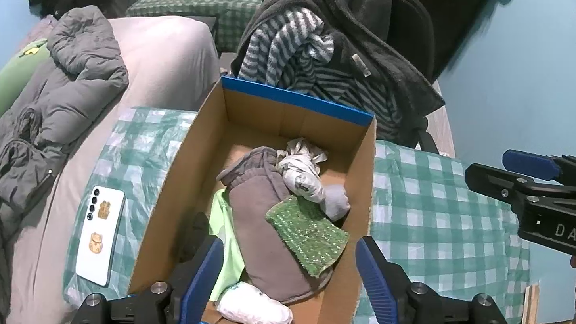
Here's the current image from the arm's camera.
To bring the white sock located at x=256, y=309 toward the white phone, should the gripper drag it rightward in the image?
[A] yes
[B] no
=> [B]
Which way should the wrist camera pan, left or right, to push the white phone out of the image soonest?
[A] right
[B] left
=> [A]
